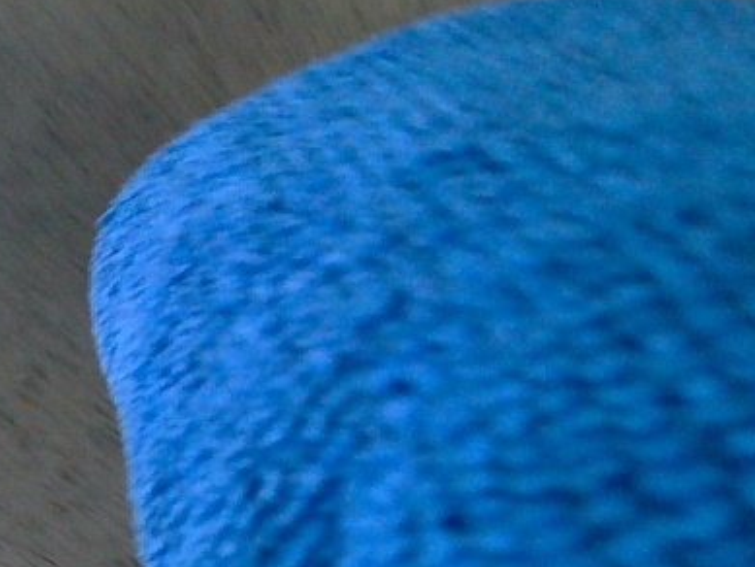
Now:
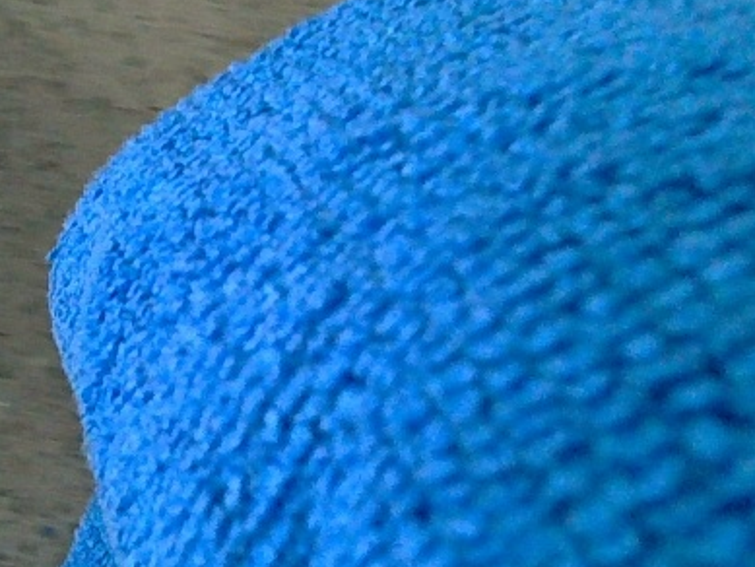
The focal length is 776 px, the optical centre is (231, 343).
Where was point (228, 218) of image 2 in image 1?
moved
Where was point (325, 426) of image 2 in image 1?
moved
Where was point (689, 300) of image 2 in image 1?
moved
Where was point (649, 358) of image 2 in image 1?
moved
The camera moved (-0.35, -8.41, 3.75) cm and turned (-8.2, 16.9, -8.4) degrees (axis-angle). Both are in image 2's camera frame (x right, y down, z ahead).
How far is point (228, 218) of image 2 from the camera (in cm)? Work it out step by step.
In image 1: it moved, so can't triangulate
Depth ≈ 6.8 cm
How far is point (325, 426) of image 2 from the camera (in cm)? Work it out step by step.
In image 1: it moved, so can't triangulate
Depth ≈ 5.7 cm
